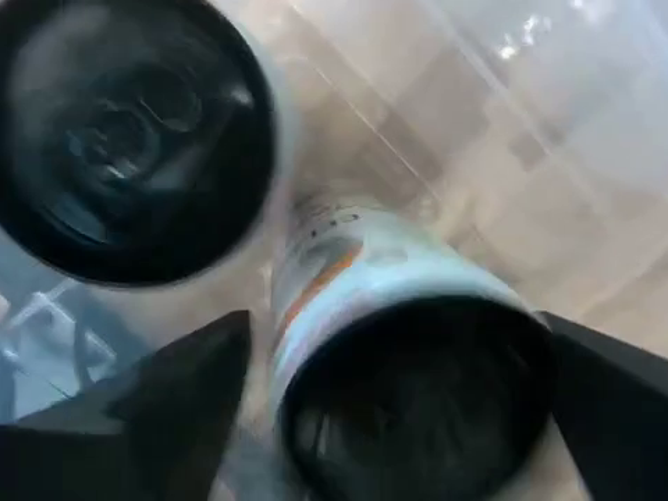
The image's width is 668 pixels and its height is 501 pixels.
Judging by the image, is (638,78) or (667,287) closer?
(638,78)

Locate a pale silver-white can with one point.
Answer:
[393,376]

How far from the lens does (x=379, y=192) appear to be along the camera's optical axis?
237 mm

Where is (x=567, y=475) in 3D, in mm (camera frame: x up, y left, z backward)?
(-144, -150, -278)

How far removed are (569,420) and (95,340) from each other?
25.0 cm

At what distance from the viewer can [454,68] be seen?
222mm

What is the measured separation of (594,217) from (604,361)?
19.2cm

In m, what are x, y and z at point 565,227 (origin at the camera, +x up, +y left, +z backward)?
(0.013, -0.127, -0.240)

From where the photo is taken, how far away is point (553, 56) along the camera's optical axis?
8.65 inches

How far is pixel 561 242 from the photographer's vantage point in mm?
242

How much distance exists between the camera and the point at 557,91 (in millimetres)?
224

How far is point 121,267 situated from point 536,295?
227mm

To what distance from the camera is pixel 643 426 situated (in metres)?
0.068

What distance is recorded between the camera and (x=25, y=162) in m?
0.080

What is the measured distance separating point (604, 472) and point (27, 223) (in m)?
0.113

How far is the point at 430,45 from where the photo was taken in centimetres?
21.9

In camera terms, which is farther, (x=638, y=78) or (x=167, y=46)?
(x=638, y=78)

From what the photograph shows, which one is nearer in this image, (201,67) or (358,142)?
(201,67)
